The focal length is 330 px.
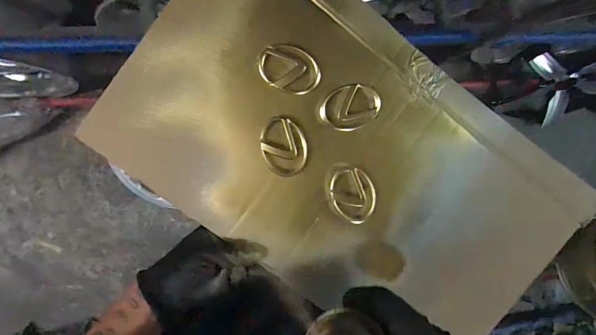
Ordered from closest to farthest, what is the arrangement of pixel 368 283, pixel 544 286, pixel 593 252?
pixel 368 283 → pixel 593 252 → pixel 544 286

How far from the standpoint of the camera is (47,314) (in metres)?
1.270

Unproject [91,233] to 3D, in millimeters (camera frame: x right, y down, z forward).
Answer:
(-799, 256, 1293)

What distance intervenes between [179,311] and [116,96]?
0.227 meters

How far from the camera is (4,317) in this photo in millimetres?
1284

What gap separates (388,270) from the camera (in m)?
0.378

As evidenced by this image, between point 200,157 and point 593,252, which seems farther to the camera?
point 593,252

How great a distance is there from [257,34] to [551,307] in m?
1.985

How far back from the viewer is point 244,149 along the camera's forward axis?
14.76 inches

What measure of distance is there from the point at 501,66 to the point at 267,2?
1.292 m

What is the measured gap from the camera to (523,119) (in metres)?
1.513

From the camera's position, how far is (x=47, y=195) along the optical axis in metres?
1.252

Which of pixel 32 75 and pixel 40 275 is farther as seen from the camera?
pixel 40 275

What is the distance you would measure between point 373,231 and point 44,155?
131.6 centimetres

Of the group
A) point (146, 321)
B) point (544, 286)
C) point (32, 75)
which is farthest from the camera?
point (544, 286)

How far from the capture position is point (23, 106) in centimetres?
105.3

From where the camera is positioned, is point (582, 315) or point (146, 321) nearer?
point (146, 321)

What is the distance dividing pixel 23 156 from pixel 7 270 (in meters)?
0.488

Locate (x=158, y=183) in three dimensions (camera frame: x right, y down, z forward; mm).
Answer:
(-149, 18, 357)

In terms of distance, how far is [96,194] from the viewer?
129.0 cm

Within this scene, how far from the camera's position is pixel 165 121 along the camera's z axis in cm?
35.4

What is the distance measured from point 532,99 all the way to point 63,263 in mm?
2029

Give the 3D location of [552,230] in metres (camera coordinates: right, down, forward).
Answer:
(0.309, 0.077, 0.406)
